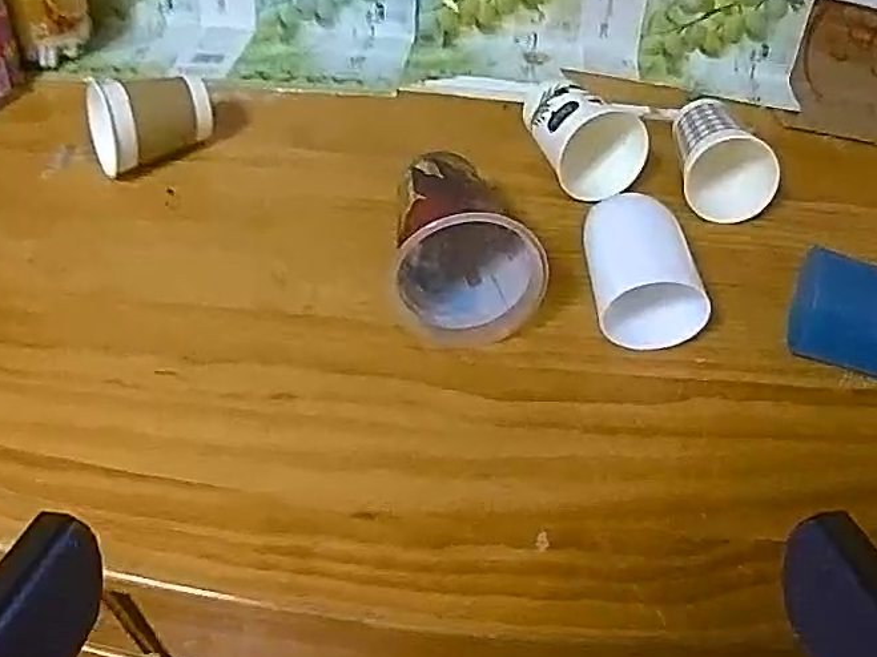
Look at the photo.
[request] I want to know how far the white plastic cup at pixel (731, 169) is from the camera.
A) 34 in
B) 9 in
C) 14 in
D) 22 in
[reply] D
[request] The frosted white cup at pixel (648, 301) — how long is it? A rough figure will do.
[reply] 4 in
[request] Quick one: is the frosted white cup at pixel (648, 301) under 1.1 in wide?
A) Yes
B) No
[reply] B
